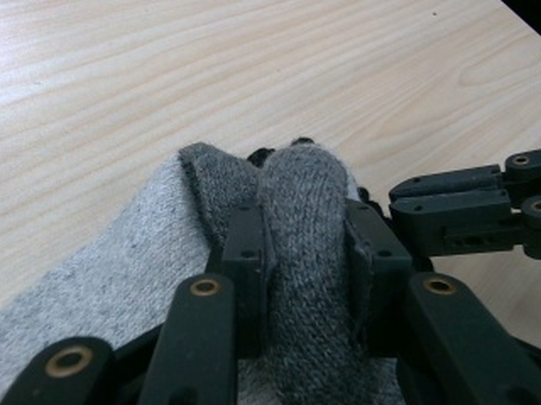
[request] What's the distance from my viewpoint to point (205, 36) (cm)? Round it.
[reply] 22 centimeters
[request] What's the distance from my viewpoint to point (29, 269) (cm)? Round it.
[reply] 15 centimeters
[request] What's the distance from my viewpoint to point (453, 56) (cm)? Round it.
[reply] 27 centimeters
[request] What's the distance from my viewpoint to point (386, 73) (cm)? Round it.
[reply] 25 centimeters
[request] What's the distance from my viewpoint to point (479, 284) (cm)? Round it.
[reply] 19 centimeters
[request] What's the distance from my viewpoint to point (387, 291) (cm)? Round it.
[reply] 7 centimeters
